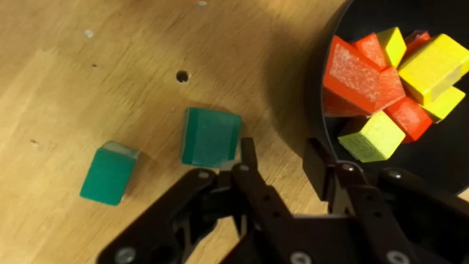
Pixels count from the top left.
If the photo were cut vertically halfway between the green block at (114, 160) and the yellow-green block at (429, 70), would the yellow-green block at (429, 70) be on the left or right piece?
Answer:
right
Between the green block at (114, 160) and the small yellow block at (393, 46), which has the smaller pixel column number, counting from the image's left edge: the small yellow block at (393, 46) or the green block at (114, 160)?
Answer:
the green block
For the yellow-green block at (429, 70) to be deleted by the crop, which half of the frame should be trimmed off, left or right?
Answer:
right
